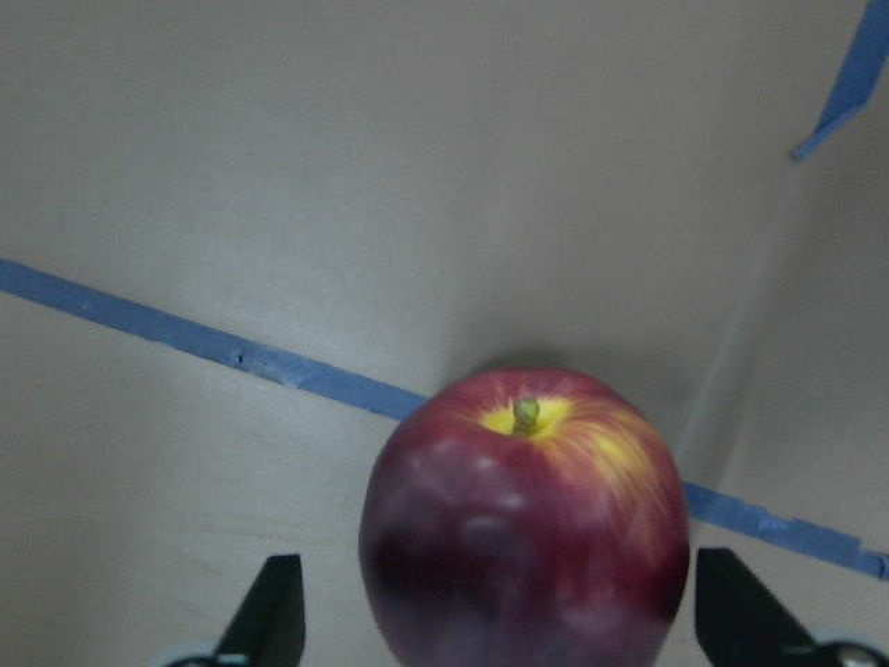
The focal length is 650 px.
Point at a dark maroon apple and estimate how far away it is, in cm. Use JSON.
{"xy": [525, 530], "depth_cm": 13.3}
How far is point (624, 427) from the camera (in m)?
0.148
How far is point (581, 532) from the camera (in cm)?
13.2
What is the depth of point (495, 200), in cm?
18.0
